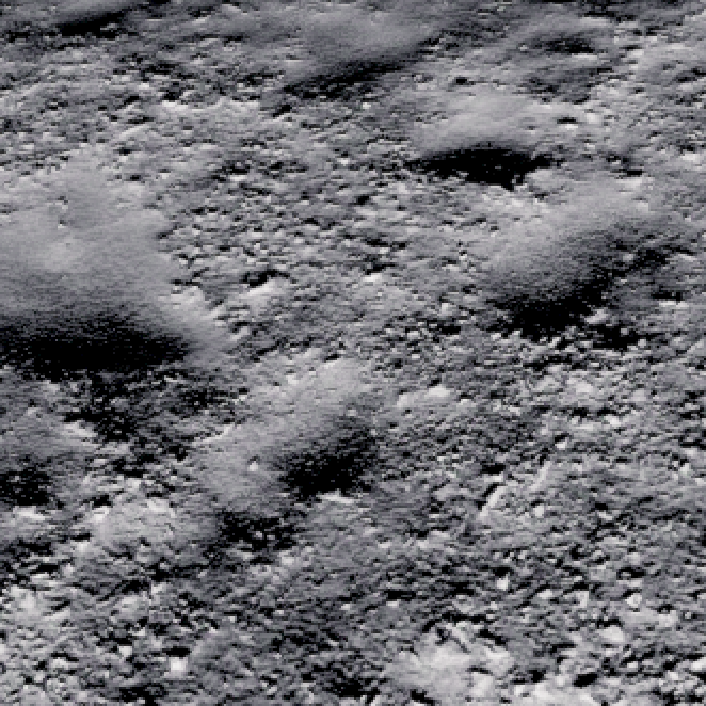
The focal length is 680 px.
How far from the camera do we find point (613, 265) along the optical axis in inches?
137

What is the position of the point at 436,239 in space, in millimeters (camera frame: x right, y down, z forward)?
(426, -606, 3633)

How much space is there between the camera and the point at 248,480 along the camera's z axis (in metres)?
2.95

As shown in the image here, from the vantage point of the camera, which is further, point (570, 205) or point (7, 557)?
point (570, 205)

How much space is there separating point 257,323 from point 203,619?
4.58 ft

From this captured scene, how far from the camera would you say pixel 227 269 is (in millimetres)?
3579

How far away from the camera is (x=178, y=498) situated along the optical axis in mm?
2921

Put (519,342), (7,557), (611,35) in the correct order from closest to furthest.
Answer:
(7,557)
(519,342)
(611,35)

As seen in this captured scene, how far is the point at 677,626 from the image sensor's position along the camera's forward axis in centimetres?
256

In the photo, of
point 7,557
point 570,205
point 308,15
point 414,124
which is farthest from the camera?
point 308,15

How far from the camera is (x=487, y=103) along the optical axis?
4196 millimetres

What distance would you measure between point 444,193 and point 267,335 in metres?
1.31

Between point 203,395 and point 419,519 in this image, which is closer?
point 419,519

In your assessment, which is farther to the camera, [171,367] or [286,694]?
[171,367]

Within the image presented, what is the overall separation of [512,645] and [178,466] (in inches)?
59.5

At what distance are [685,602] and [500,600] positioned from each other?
64 cm

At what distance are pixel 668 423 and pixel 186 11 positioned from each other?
14.4ft

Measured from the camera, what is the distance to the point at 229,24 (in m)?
4.86

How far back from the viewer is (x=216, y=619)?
104 inches

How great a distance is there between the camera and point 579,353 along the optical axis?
3.21m

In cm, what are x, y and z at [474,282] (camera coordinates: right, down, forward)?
(60, -36, 347)

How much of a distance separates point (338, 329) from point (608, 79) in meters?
2.44

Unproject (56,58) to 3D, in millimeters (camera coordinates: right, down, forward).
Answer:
(-2171, -2154, 4705)
